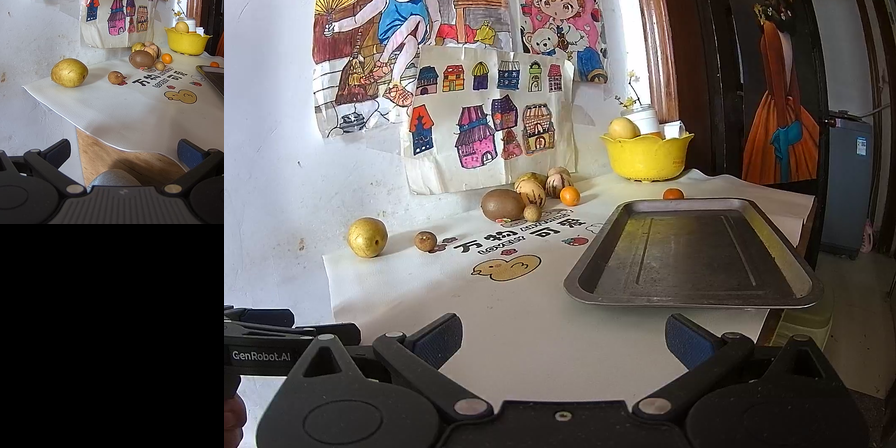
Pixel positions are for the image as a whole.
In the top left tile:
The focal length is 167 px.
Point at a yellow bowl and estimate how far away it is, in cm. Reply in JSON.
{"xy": [186, 41], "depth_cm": 61.1}
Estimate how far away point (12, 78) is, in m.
0.278
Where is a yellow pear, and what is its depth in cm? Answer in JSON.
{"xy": [68, 75], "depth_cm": 27.1}
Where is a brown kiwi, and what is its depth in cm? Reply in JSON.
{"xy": [141, 59], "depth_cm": 40.9}
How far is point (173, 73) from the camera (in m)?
0.420
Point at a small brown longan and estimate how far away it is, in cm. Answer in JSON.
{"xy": [114, 77], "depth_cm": 31.9}
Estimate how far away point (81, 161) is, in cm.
51.6
